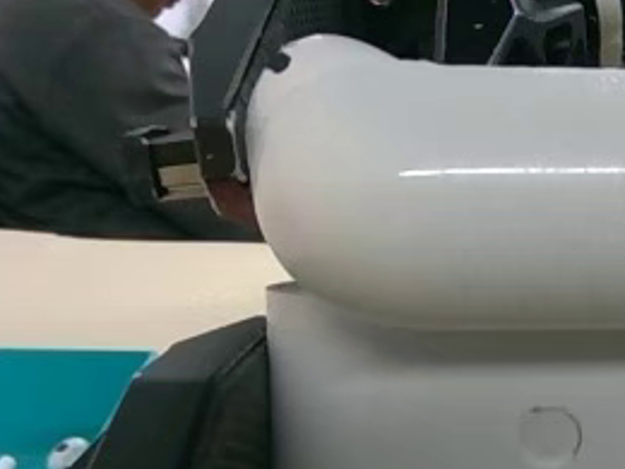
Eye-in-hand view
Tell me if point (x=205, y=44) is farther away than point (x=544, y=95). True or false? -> true
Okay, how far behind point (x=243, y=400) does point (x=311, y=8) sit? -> 6.8 cm
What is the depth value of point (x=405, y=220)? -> 7.5 cm
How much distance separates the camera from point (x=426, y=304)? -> 7.8 cm
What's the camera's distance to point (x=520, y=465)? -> 8.3 cm
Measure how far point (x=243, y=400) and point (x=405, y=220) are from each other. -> 2.4 cm
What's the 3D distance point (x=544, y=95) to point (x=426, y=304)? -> 2.0 cm
